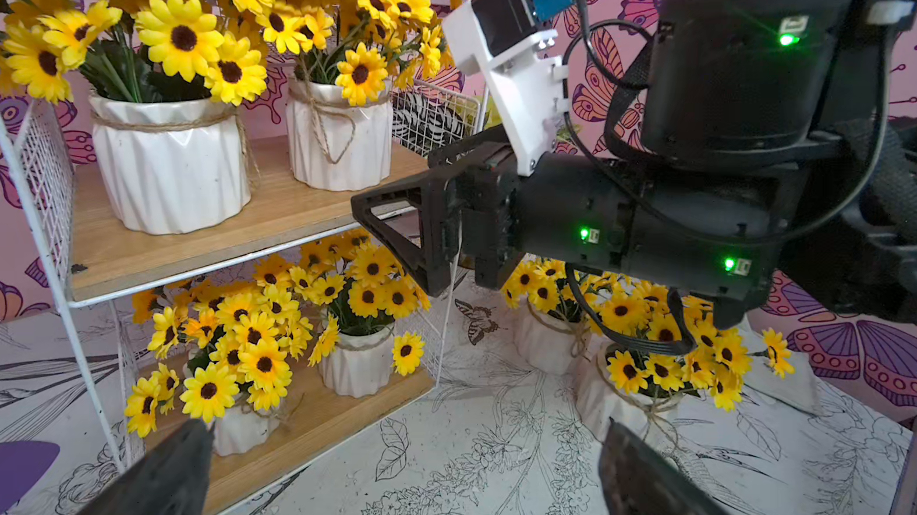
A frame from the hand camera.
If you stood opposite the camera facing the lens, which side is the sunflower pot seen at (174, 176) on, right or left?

right

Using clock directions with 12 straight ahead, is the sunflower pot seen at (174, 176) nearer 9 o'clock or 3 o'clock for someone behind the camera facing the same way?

9 o'clock

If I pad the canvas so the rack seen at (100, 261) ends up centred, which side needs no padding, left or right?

right

